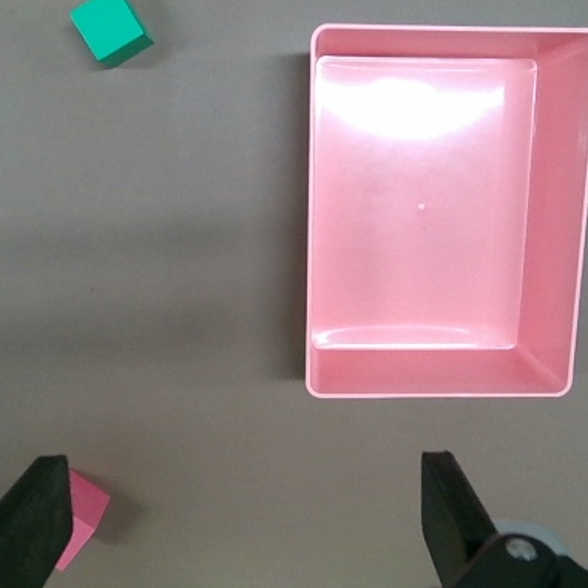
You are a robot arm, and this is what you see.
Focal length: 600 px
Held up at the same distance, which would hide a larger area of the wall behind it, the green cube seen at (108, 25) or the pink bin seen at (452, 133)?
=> The pink bin
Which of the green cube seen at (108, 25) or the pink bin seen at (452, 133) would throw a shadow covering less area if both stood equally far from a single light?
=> The green cube
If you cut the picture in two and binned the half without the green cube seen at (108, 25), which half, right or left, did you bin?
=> Right
